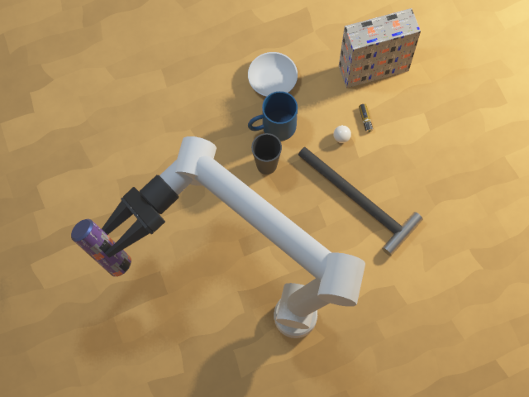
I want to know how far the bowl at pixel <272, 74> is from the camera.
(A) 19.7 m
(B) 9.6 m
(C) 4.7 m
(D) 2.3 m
(D) 2.3 m
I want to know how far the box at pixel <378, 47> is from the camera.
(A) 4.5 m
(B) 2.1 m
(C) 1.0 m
(B) 2.1 m
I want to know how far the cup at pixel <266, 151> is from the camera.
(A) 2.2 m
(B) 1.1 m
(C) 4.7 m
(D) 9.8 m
(A) 2.2 m
